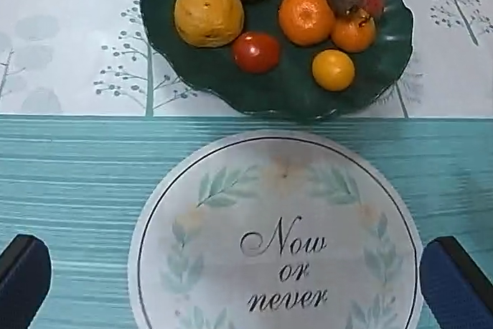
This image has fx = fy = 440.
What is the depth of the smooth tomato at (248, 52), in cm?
33.7
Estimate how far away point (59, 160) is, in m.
0.30
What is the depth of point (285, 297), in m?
0.27
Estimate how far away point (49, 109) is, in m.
0.32
